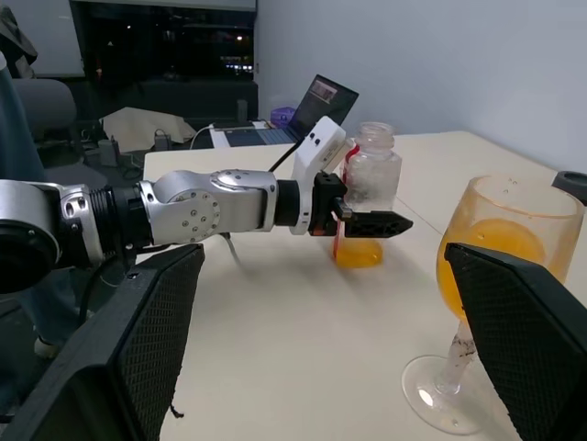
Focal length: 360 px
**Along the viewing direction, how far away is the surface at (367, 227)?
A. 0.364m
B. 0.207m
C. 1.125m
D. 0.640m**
A. 0.364m

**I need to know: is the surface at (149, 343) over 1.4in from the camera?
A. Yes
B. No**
A. Yes

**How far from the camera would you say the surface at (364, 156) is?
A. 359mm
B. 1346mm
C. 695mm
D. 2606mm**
A. 359mm

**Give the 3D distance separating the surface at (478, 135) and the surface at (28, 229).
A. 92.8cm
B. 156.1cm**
A. 92.8cm

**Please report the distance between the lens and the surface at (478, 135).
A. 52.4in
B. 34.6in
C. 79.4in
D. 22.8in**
B. 34.6in

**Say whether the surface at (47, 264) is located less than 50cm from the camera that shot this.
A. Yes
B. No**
A. Yes

